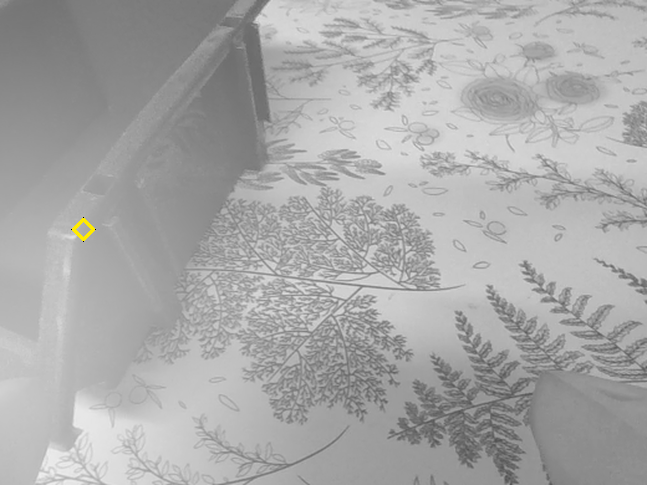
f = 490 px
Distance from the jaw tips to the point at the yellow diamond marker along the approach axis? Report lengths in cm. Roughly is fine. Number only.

4

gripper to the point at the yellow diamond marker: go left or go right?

left

